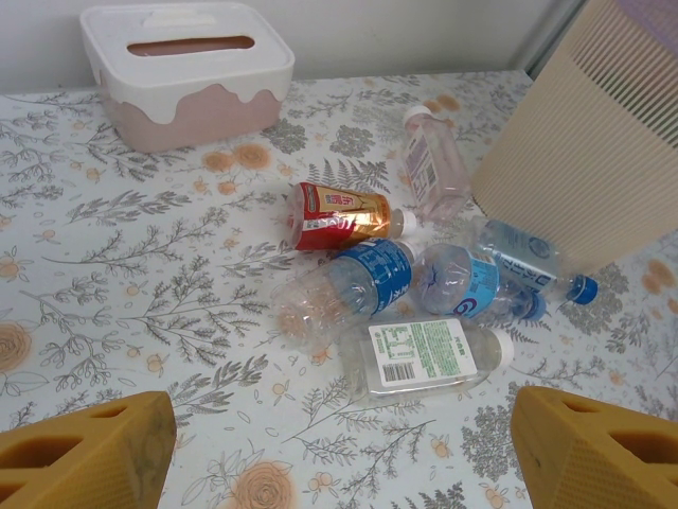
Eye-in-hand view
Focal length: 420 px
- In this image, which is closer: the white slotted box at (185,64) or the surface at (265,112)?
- The white slotted box at (185,64)
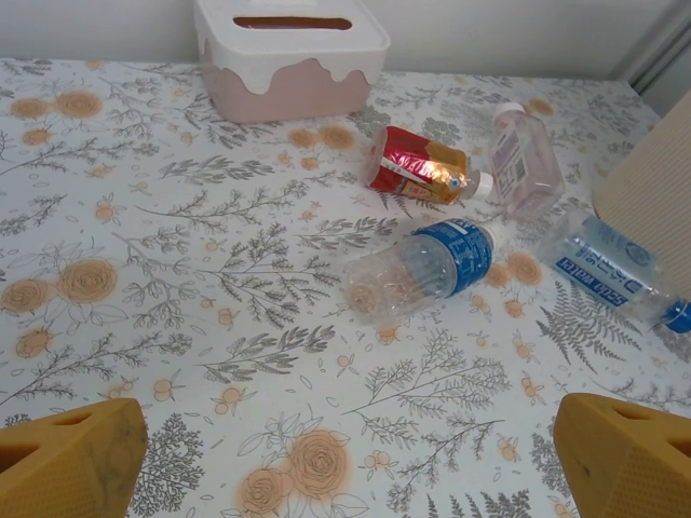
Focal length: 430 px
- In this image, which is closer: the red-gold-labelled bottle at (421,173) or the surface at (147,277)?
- The surface at (147,277)
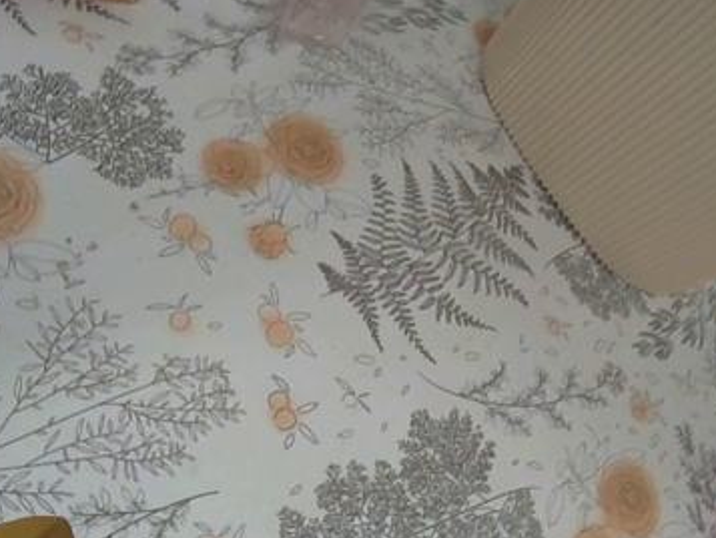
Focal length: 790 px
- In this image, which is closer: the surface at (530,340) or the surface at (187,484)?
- The surface at (187,484)
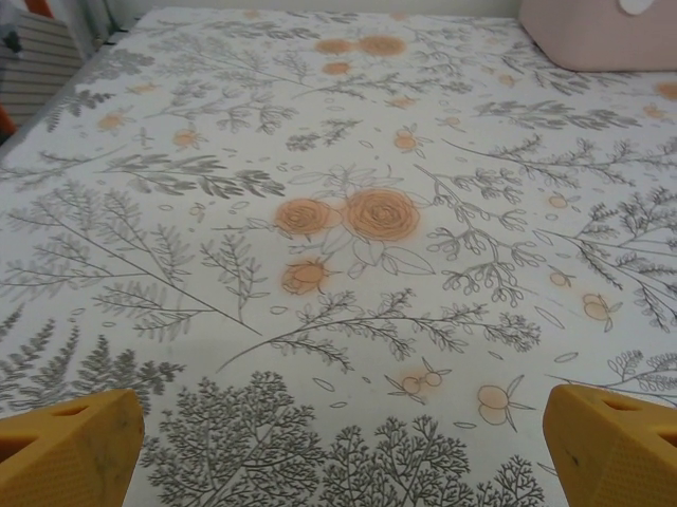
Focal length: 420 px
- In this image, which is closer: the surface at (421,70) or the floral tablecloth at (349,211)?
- The floral tablecloth at (349,211)
